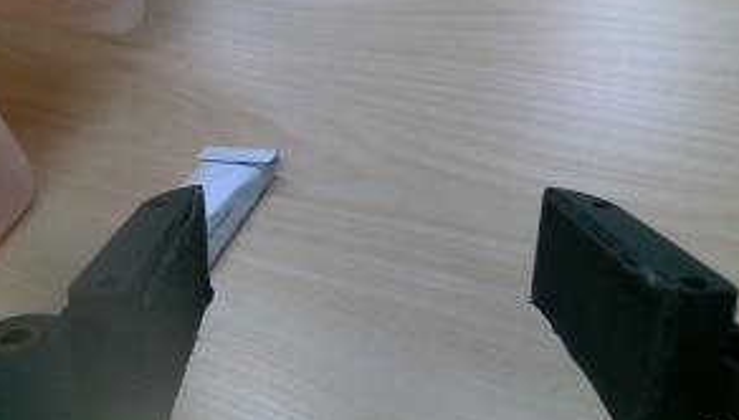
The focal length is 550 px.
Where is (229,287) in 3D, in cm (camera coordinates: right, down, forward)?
(-4.9, 2.7, 18.9)

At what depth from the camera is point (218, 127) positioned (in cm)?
23.6

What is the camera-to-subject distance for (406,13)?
0.927 feet

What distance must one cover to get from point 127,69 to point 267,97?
0.077m

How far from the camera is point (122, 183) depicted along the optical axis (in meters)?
0.217

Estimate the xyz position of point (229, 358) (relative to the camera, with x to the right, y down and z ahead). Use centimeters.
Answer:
(-4.5, 4.7, 17.3)

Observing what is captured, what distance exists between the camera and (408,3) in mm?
288

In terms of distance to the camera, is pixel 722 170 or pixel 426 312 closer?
pixel 426 312

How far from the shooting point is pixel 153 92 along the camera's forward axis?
9.88 inches

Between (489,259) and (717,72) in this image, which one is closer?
(489,259)

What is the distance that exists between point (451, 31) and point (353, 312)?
0.517 feet

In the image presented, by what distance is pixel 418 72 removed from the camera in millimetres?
254

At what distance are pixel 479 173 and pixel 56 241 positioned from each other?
0.540 feet

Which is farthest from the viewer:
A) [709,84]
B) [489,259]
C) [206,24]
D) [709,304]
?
[206,24]

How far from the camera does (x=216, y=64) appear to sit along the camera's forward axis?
262mm

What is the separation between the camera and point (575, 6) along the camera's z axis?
28.1 centimetres

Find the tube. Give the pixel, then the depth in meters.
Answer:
[231,191], 0.200 meters

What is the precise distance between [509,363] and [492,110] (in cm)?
11.2
